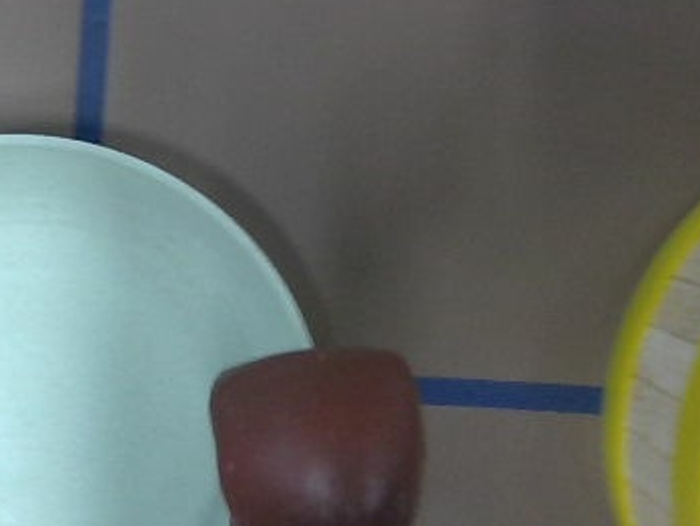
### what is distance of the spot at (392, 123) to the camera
33.2 centimetres from the camera.

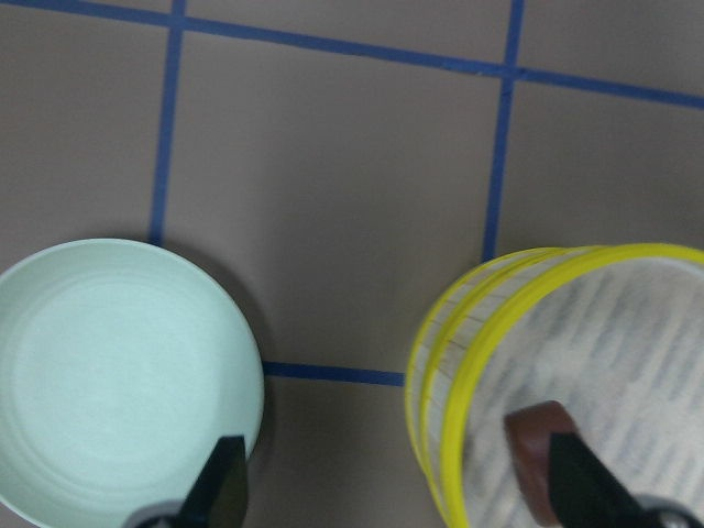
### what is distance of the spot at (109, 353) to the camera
36.0 centimetres from the camera.

